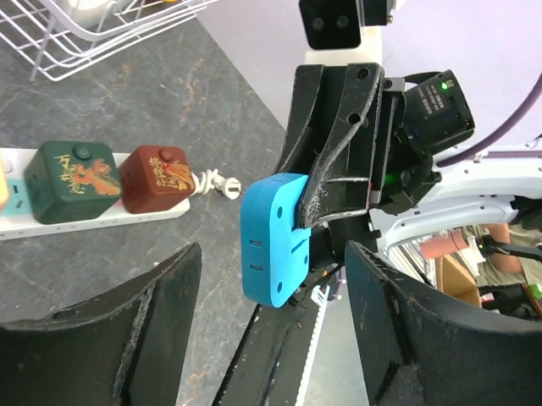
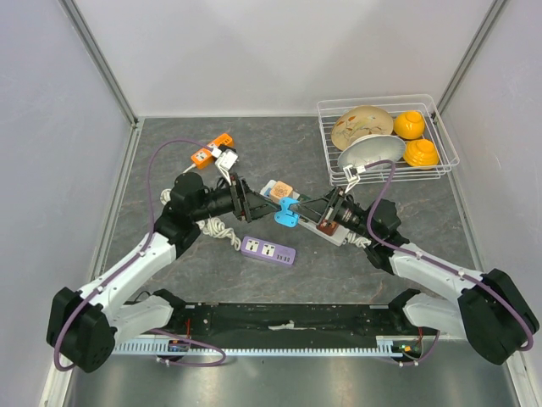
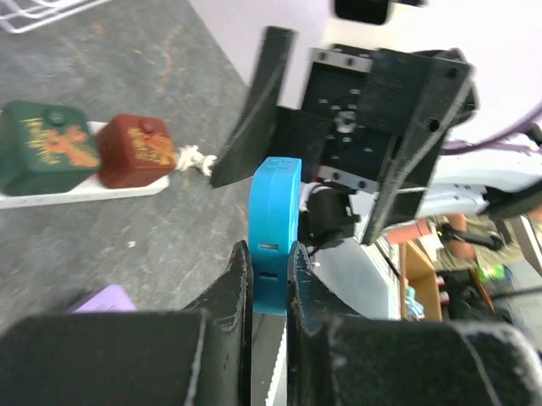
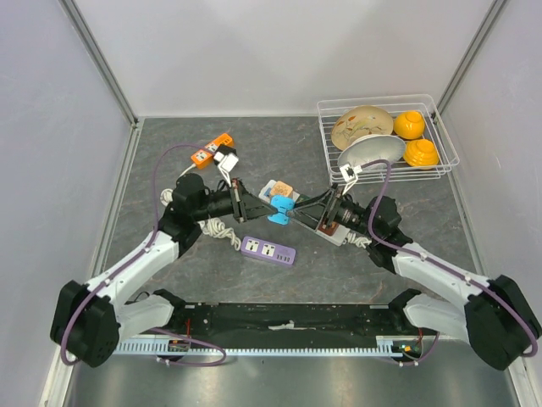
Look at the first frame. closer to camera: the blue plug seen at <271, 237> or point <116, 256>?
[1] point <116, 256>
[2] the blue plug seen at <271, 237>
[2]
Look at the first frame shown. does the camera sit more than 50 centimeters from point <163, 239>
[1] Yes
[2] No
[2]
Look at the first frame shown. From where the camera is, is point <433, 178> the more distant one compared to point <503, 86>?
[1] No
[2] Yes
[1]
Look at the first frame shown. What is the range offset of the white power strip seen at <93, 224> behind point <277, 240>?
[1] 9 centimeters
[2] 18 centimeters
[2]
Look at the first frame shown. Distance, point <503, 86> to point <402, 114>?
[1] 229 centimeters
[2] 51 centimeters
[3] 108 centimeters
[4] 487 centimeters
[2]
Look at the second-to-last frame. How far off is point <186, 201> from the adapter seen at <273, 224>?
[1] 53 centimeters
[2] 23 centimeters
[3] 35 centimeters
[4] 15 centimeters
[3]
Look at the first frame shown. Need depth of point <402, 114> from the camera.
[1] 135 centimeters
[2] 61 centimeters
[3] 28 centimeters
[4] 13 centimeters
[3]
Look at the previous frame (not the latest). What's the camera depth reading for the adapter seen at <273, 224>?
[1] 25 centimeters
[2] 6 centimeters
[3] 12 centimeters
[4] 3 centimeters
[3]
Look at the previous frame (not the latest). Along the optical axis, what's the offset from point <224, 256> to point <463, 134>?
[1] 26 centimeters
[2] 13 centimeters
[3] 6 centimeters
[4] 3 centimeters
[1]
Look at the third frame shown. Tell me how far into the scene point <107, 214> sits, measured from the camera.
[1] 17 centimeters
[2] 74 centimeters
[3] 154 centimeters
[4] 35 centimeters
[4]
